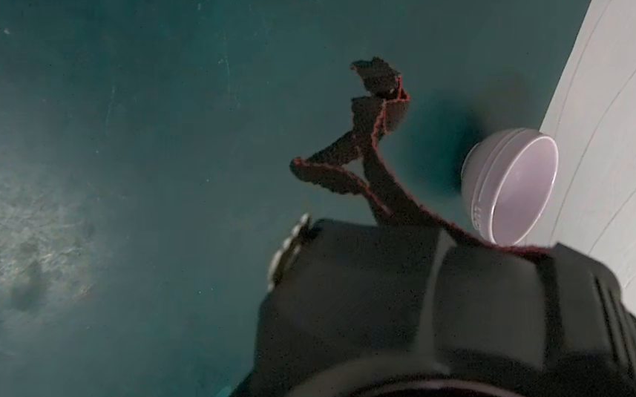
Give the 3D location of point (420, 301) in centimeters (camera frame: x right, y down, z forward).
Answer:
(1.5, 1.4, 7.3)

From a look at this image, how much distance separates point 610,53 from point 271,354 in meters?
0.599

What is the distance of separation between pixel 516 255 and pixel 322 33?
0.264 meters

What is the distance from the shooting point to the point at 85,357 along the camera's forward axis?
33.7cm

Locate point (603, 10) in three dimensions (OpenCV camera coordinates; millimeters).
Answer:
(347, -214, 527)

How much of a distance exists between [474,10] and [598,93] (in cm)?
25.1

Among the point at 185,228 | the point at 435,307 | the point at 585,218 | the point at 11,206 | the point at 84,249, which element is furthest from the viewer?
the point at 585,218

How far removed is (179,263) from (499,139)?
27.9 centimetres

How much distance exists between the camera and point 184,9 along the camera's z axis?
0.274 m

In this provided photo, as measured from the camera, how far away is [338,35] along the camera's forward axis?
1.087ft

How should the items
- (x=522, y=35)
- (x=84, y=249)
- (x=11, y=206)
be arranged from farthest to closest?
(x=522, y=35) → (x=84, y=249) → (x=11, y=206)

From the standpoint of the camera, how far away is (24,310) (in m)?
0.305

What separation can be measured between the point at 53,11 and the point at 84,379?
19.4 cm

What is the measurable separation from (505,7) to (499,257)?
15.97 inches

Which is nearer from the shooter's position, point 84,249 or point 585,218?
point 84,249

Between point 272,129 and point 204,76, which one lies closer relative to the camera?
point 204,76

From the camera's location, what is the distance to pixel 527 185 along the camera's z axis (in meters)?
0.473

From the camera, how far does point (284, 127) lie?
0.341 meters

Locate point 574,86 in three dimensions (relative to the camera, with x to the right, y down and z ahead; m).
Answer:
(0.316, -0.128, 0.556)

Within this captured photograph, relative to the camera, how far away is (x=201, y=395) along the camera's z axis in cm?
40.2

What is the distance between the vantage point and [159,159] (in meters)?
0.306

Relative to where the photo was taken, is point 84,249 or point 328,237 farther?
point 84,249

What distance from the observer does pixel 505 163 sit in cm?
42.5
